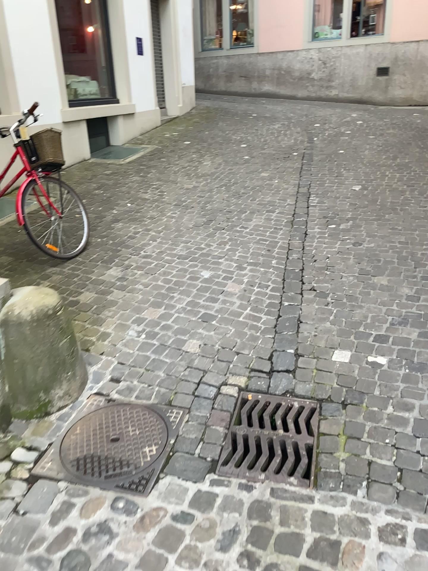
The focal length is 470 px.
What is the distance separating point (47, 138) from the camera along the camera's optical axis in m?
3.55

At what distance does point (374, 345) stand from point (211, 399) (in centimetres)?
96

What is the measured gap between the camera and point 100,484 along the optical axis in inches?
73.5

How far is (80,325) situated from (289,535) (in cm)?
146

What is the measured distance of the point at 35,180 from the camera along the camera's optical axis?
11.7ft

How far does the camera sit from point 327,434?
6.74 ft

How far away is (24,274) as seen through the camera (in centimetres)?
345

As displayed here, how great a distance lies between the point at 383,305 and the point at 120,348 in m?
1.63

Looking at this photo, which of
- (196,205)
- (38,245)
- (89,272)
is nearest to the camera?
(89,272)

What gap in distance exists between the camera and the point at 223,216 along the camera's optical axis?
455 centimetres

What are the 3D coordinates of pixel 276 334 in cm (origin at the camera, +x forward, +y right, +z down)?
(280, 38, 33)

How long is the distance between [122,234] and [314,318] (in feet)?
6.56

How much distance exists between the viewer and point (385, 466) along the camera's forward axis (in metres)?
1.86

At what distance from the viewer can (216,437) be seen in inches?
82.3

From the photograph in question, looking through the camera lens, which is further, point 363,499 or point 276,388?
point 276,388

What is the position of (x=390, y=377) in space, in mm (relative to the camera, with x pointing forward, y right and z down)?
(2340, 877, 484)

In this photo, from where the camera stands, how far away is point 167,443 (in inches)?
81.2

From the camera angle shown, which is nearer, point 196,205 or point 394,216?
point 394,216

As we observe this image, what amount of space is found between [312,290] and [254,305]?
45cm

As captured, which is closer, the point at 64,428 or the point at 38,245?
the point at 64,428

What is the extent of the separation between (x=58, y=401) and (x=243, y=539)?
112 cm

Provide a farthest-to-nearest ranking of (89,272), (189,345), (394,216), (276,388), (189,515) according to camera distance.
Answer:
1. (394,216)
2. (89,272)
3. (189,345)
4. (276,388)
5. (189,515)

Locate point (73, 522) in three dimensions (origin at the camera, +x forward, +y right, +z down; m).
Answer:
(1.71, -0.51, 0.88)
